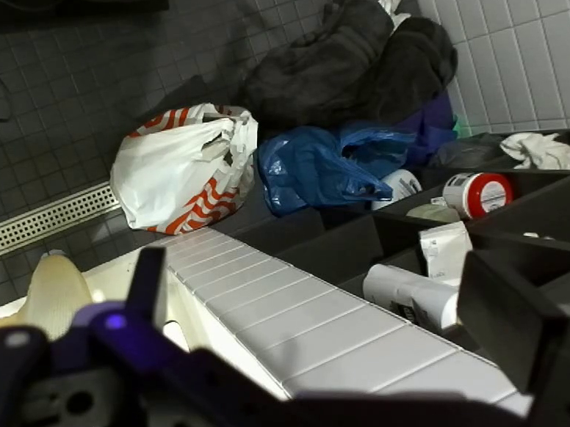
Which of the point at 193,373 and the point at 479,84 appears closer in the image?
the point at 193,373

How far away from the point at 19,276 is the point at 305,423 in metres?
1.385

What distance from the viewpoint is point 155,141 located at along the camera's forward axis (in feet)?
3.806

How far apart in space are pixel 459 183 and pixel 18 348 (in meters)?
1.065

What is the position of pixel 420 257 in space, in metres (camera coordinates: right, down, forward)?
(0.199, 0.065, 0.838)

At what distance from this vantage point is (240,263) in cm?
93.8

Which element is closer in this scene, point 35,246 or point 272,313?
point 272,313

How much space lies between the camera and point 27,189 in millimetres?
1271

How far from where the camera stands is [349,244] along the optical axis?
1.097 metres

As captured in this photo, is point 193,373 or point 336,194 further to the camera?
point 336,194

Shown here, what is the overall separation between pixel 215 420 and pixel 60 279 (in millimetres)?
1152

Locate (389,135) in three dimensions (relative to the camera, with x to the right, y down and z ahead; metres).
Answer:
(0.229, -0.175, 1.240)

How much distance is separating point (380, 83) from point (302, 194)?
0.360 m

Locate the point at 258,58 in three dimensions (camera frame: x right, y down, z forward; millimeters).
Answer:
(-74, -417, 1445)

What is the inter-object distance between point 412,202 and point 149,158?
567 mm

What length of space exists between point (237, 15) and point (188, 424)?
56.79 inches

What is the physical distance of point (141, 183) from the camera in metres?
1.217

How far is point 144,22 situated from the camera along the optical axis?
4.363 ft

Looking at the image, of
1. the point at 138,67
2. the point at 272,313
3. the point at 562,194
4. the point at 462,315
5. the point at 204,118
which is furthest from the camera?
the point at 138,67

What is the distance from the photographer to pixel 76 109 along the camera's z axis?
1292mm

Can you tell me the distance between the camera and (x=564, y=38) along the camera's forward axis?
3.956 ft

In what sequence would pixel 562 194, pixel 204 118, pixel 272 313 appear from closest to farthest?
pixel 272 313 < pixel 562 194 < pixel 204 118

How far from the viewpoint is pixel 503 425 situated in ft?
0.313
